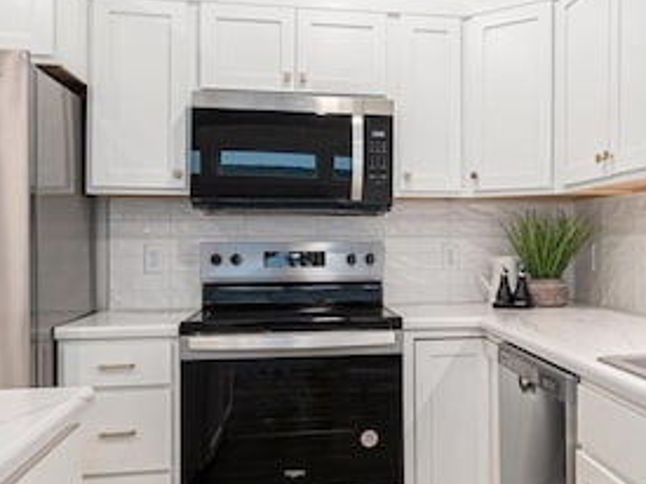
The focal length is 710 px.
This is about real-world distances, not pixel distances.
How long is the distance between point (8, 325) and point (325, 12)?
1.63 metres

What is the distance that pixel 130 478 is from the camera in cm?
260

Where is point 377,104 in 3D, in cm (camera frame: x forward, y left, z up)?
(283, -23, 55)

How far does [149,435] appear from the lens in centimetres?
260

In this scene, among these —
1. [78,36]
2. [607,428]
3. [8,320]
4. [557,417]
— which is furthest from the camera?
[78,36]

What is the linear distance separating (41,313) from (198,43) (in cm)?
118

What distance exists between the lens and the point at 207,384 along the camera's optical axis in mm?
2559

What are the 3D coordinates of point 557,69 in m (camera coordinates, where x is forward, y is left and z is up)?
(2.67, -0.93, 0.68)

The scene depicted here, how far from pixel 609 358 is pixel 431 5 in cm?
187

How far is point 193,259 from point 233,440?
923mm

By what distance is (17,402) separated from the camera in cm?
129

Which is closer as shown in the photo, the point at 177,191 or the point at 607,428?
the point at 607,428

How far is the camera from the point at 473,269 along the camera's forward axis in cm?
324

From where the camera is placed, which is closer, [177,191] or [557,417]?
[557,417]

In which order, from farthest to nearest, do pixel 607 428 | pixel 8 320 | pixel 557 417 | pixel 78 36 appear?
1. pixel 78 36
2. pixel 8 320
3. pixel 557 417
4. pixel 607 428

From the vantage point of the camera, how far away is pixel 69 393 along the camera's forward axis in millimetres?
1365

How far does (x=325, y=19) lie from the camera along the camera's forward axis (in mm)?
2937

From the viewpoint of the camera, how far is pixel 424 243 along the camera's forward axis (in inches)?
127

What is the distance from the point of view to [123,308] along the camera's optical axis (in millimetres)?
3186

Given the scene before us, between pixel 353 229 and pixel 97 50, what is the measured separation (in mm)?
1229

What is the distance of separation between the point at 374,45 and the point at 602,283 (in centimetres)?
141

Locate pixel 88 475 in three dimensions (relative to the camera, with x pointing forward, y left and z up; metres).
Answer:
(2.61, 0.78, -0.80)

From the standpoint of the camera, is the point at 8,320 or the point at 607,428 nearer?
the point at 607,428
